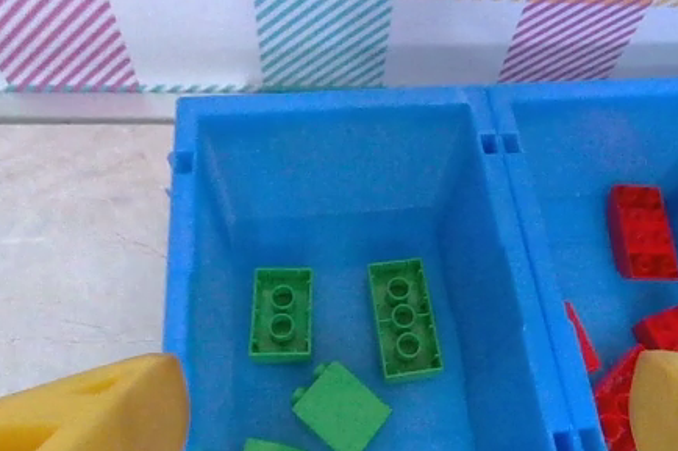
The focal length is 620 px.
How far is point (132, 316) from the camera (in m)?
0.34
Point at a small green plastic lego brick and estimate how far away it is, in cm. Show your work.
Pixel: (339, 409)
Opposite edges: (313, 384), (371, 438)
Apparent span = √((371 - 313)² + (438 - 384)²) = 79 px
Physical span ≈ 3.8 cm
Distance = focal length · physical span / apparent span = 620 · 3.8 / 79 = 29.8 cm
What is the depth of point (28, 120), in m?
0.41
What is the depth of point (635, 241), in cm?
37.9
